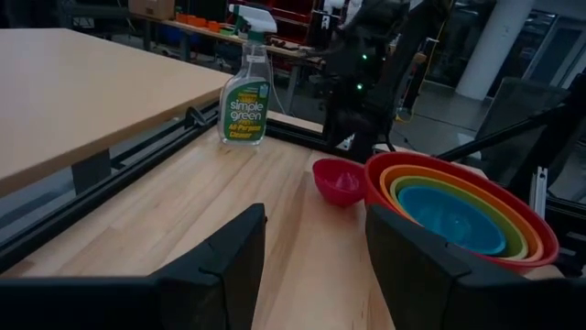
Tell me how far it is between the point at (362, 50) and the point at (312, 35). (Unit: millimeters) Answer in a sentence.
It's about 2985 millimeters.

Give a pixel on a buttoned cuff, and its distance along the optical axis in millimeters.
I can't tell, because I don't see any buttoned cuff.

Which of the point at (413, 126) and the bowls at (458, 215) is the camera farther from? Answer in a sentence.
The point at (413, 126) is the more distant one.

